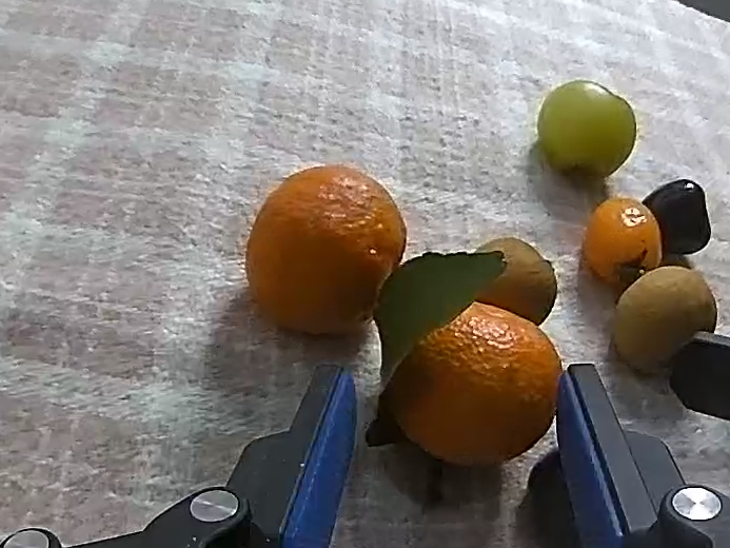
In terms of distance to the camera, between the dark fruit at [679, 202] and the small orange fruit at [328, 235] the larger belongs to the dark fruit.
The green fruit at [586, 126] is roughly 0.035 meters across.
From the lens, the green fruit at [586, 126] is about 0.211 meters away.
